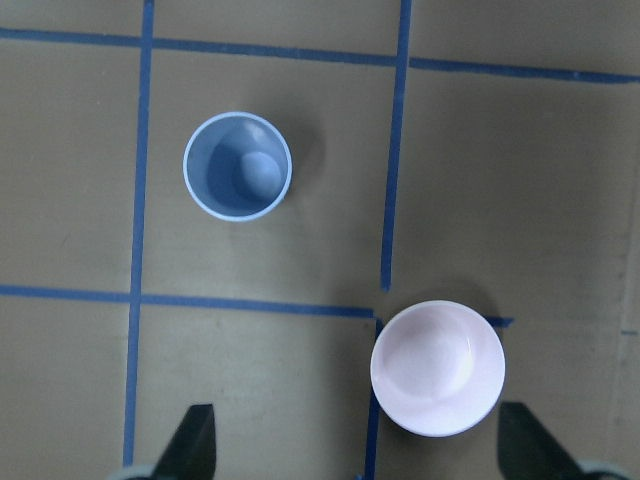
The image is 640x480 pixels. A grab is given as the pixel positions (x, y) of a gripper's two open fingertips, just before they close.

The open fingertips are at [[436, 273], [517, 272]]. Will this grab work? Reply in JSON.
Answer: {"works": false, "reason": "misses"}

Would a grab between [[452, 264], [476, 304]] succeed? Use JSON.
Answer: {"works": false, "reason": "finger_hits_object"}

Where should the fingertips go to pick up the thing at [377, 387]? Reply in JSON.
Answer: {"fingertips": [[449, 345], [491, 314]]}

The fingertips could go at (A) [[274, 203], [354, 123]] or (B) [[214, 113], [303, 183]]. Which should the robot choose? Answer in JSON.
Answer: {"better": "B", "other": "slips"}

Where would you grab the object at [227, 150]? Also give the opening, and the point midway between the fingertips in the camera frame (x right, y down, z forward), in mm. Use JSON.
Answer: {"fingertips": [[218, 220], [269, 118]], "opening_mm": 90, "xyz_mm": [-64, -55, 366]}

